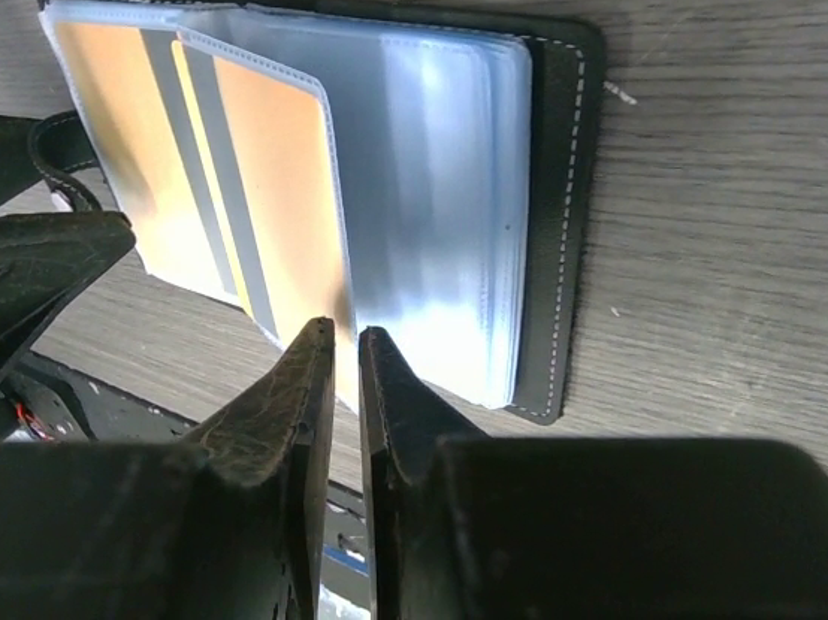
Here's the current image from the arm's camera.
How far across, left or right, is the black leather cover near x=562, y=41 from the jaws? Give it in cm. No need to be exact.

4 cm right

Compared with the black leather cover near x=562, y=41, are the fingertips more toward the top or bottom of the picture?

Bottom

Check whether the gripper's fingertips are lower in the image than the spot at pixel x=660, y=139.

Yes

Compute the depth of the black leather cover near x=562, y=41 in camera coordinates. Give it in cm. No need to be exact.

About 11 cm

